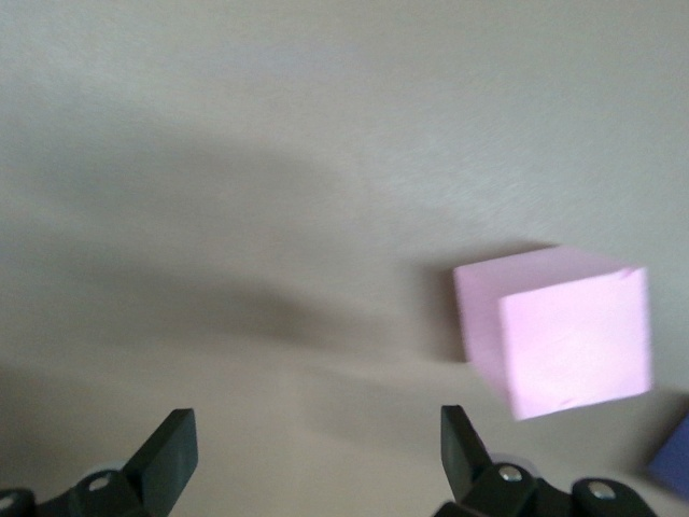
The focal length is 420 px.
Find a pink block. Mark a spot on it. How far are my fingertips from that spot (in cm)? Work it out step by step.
Where the fingertips would meet: at (319, 411), depth ≈ 16.4 cm
Pink block: at (556, 327), depth ≈ 18.0 cm
Ahead = object depth - fingertip depth = 18.0 - 16.4 = 1.6 cm
Right of the fingertips ≈ 10.2 cm
Down from the fingertips ≈ -3.0 cm
Distance = √(ahead² + right² + down²) = √(1.6² + 10.2² + (-3.0)²) = 10.8 cm
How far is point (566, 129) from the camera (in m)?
0.220
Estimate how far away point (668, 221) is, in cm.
23.5
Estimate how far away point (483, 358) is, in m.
0.215
